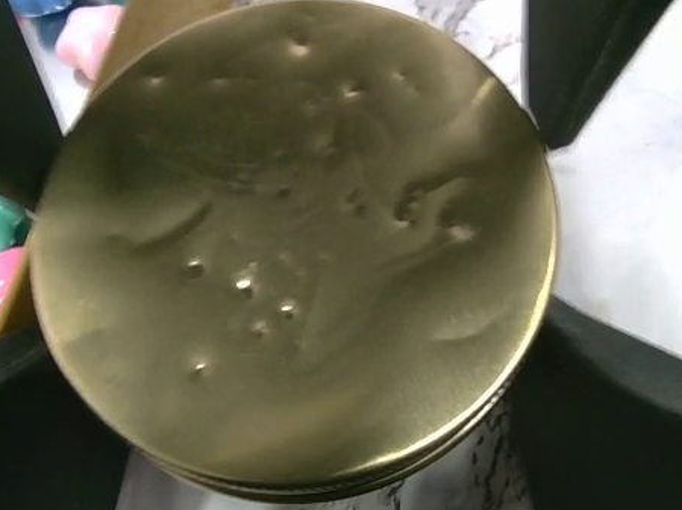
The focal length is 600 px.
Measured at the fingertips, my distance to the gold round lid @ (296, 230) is 6.4 cm.
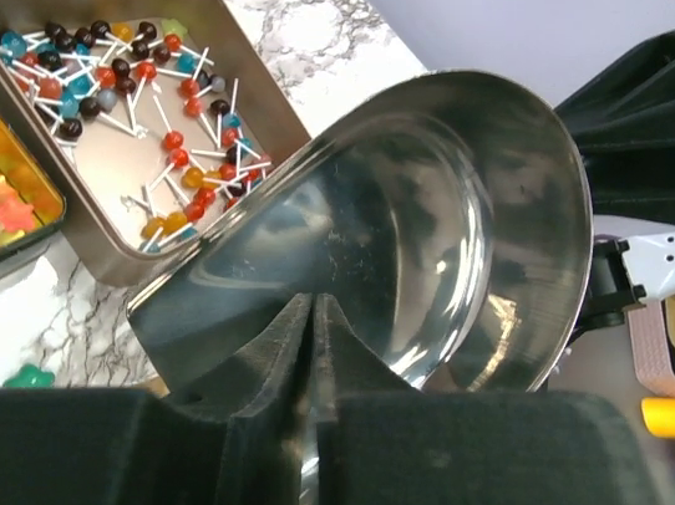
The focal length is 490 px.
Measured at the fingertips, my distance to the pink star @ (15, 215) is 22.4 cm.
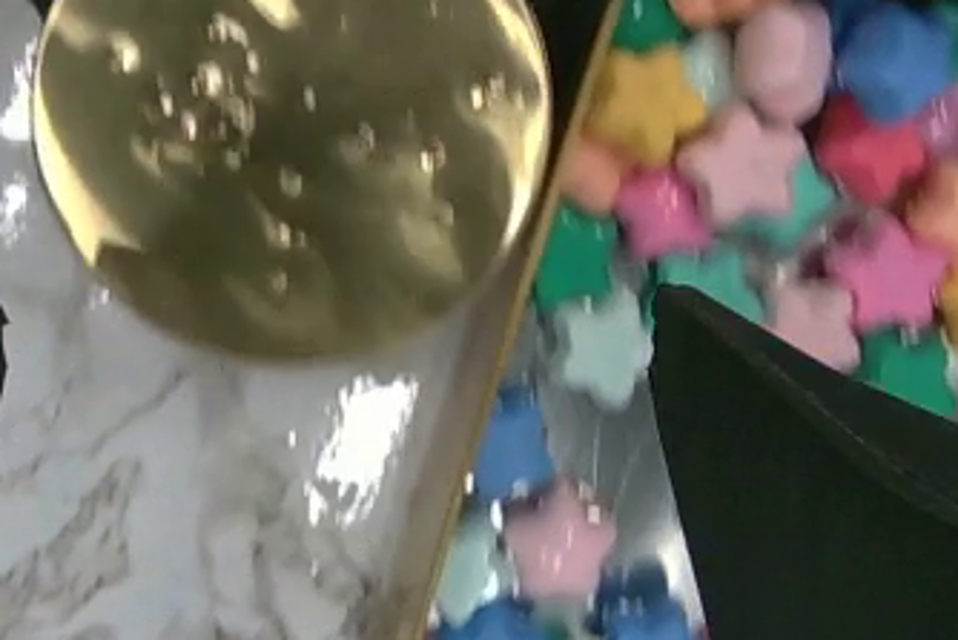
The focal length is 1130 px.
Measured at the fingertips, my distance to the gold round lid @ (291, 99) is 4.0 cm.
